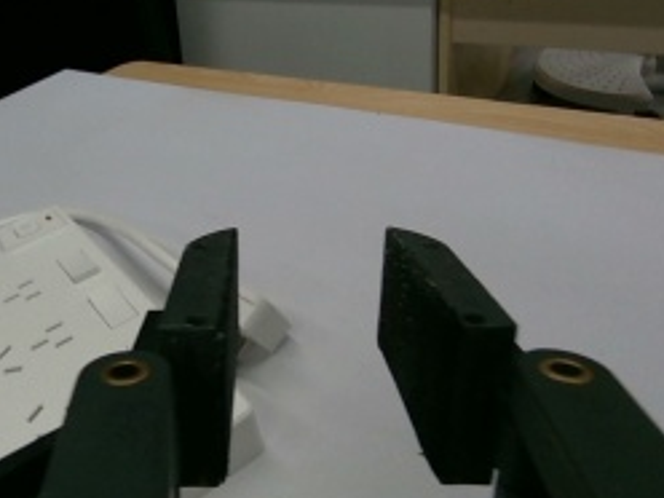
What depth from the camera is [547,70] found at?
173.8 cm

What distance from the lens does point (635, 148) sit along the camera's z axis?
0.423 meters

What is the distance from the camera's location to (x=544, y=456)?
6.3 centimetres

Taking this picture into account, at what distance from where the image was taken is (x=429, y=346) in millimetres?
85

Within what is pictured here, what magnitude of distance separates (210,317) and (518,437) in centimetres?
4.0

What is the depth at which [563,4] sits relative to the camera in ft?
4.194

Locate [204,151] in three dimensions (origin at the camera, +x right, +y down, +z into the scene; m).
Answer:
(-0.098, -0.075, 0.438)

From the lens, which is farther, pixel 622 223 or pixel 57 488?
pixel 622 223

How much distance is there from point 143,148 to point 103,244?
131 mm

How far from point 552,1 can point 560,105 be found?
0.465 m

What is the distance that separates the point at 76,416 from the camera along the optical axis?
2.34 inches

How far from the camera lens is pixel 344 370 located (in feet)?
0.830

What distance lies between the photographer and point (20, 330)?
248mm

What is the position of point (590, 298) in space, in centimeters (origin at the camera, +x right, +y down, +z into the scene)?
(11.6, 2.2, 28.0)

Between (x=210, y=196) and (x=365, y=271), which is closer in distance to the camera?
(x=365, y=271)

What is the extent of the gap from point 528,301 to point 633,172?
0.142 metres

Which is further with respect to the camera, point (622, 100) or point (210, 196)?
point (622, 100)

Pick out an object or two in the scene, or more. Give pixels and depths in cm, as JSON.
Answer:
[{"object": "strip", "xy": [44, 319], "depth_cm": 25.3}]
